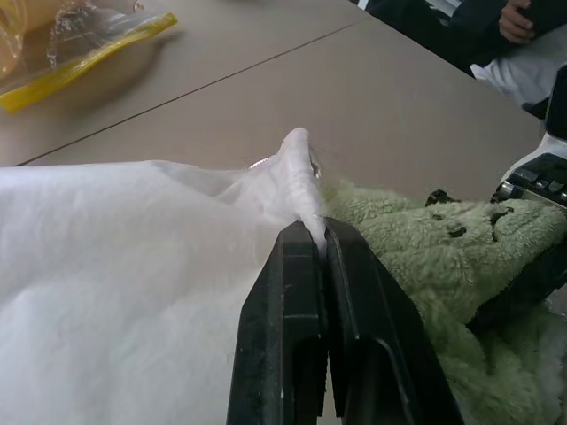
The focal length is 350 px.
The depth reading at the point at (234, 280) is 113 millimeters.
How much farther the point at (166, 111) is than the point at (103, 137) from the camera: 39 millimeters.
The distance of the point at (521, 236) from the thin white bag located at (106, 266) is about 131 millimeters.
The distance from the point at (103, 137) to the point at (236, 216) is 130 millimeters.
